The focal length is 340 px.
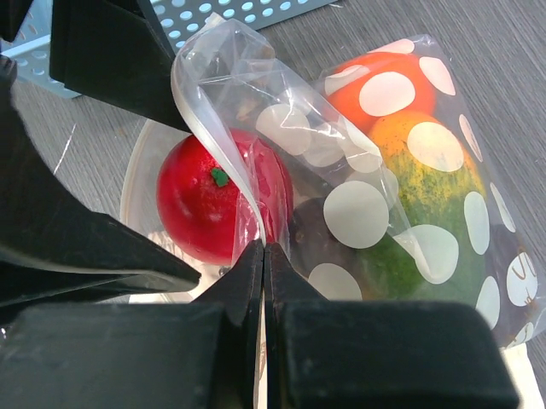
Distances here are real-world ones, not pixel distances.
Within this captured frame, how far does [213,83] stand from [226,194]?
52mm

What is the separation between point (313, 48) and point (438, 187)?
18.8cm

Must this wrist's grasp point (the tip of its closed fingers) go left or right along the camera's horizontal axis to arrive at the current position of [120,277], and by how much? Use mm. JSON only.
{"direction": "left", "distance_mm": 48}

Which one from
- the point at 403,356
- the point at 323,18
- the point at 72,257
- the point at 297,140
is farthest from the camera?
the point at 323,18

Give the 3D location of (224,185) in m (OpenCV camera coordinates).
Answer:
(-0.021, -0.011, 0.165)

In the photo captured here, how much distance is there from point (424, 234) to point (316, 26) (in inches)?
8.68

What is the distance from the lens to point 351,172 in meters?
0.15

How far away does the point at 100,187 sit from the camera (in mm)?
291

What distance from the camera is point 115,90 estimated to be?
0.16 metres

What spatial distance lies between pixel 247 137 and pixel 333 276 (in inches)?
2.99

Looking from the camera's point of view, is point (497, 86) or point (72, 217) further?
point (497, 86)

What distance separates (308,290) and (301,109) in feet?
0.33

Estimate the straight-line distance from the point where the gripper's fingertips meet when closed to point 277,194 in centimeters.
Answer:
2.8

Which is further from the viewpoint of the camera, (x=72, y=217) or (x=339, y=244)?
(x=339, y=244)

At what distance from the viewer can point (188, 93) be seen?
0.441 ft

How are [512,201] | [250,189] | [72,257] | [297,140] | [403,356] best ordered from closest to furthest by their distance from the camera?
[403,356]
[72,257]
[250,189]
[297,140]
[512,201]

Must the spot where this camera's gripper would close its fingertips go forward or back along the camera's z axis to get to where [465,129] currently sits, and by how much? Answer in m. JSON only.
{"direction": "forward", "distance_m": 0.031}

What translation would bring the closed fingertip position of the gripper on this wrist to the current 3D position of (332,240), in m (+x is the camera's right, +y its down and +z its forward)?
(0.032, -0.003, 0.008)

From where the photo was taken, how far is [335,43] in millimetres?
282

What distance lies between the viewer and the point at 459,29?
27.3 centimetres

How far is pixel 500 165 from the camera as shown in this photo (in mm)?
262

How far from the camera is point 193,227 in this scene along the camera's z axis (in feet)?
0.56

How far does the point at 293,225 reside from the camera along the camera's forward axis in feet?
0.56

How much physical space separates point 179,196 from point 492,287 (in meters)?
0.17

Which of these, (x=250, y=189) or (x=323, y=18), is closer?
(x=250, y=189)

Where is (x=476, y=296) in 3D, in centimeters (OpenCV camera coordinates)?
(9.7, 4.1, 15.5)

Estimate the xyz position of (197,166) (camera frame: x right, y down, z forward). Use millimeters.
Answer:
(-36, -21, 169)
